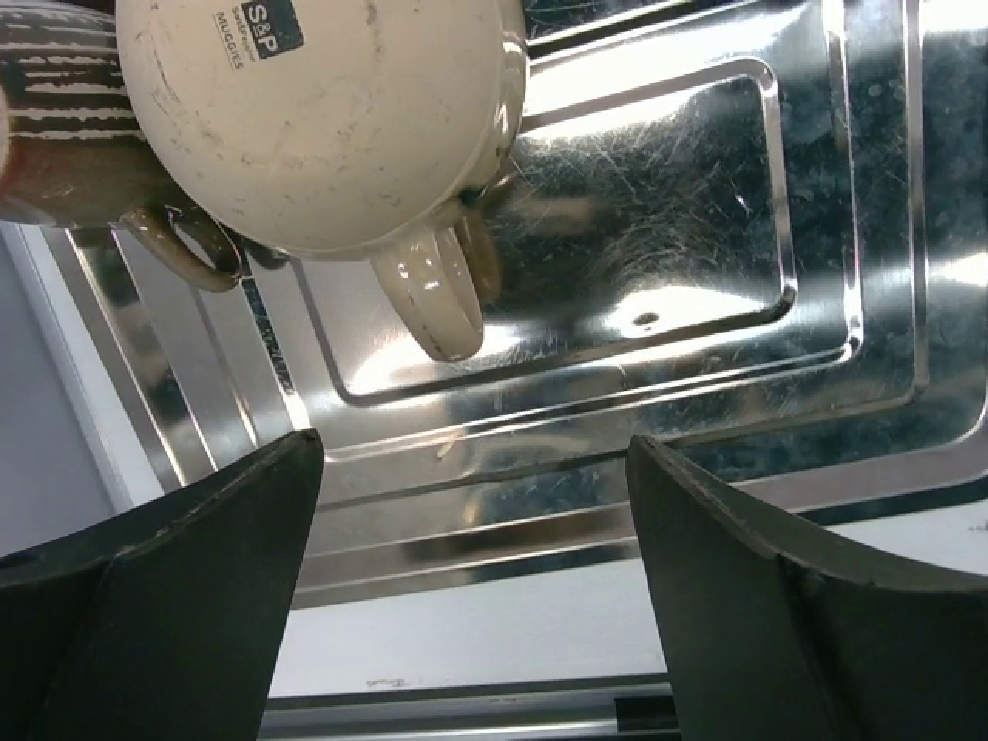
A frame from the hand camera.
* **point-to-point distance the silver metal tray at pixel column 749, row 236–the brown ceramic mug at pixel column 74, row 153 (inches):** 8.1
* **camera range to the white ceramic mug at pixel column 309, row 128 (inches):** 5.1
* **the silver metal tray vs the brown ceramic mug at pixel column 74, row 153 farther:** silver metal tray
